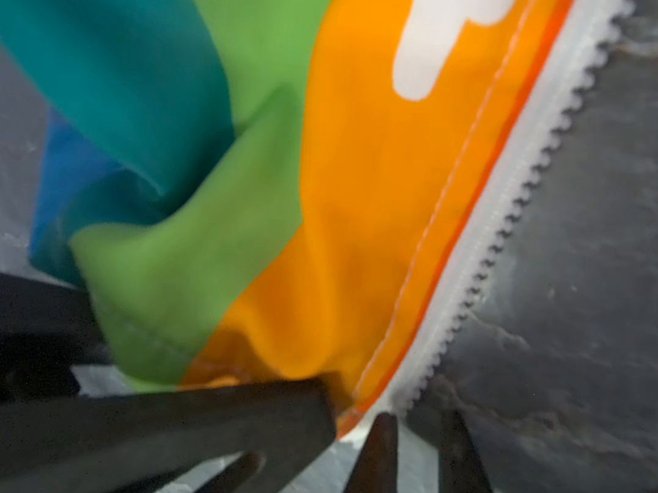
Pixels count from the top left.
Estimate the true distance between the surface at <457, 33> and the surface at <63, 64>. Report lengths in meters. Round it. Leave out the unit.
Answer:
0.08
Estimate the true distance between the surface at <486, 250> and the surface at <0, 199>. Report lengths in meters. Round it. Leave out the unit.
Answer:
0.20
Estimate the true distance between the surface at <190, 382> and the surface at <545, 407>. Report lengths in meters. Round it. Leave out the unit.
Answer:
0.07
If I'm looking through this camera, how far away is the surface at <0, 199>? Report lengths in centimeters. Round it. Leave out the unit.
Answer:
20
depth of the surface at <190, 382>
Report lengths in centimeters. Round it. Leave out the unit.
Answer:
10
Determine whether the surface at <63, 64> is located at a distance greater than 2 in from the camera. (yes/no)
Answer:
Yes
